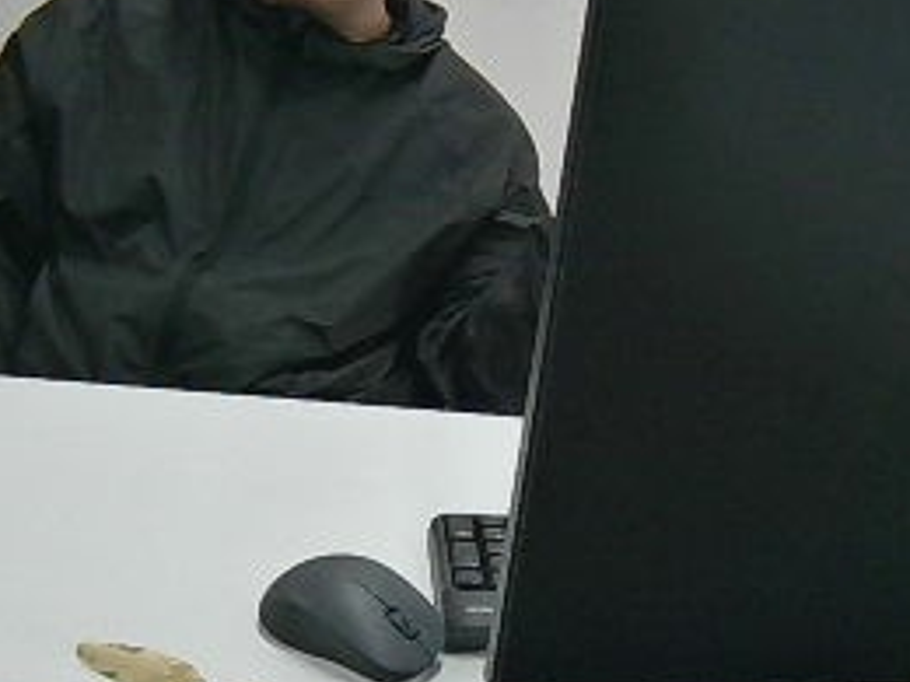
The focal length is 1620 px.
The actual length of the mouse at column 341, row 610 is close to 95 millimetres.
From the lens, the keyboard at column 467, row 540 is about 950 millimetres away.
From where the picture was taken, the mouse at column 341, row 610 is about 850 millimetres away.
